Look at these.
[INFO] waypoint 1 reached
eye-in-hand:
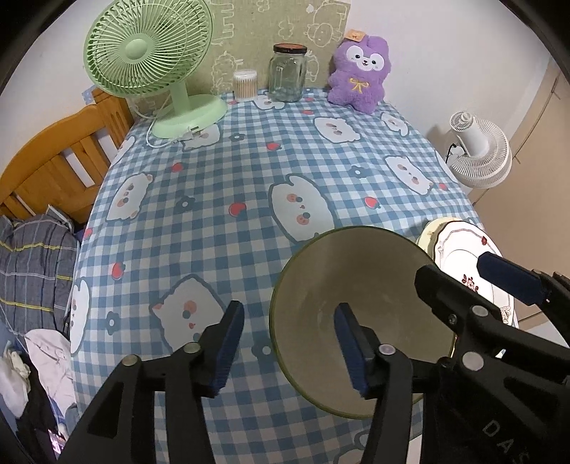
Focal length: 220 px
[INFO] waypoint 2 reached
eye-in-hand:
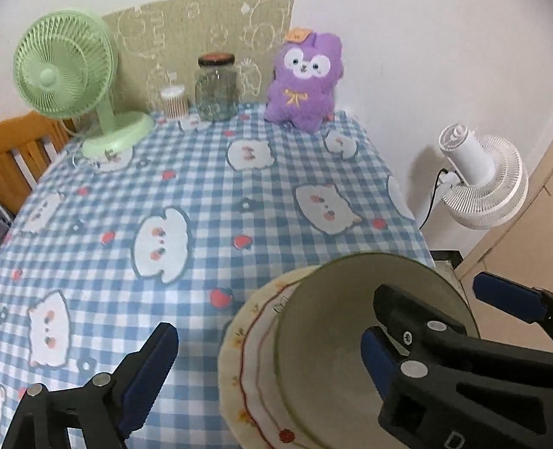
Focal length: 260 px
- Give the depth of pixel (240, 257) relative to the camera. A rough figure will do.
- around 30 cm
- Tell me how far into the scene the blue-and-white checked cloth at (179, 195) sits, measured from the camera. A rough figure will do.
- around 36 cm
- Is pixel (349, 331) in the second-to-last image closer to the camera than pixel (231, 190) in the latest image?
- yes
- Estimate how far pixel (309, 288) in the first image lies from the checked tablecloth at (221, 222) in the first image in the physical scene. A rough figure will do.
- around 16 cm
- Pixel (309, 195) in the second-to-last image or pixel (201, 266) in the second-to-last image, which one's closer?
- pixel (201, 266) in the second-to-last image
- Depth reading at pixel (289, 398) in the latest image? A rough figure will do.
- around 10 cm
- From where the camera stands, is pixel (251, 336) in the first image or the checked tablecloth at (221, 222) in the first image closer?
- pixel (251, 336) in the first image
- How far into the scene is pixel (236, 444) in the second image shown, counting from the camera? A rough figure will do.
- around 17 cm
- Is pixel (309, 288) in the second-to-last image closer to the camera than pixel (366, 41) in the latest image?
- yes
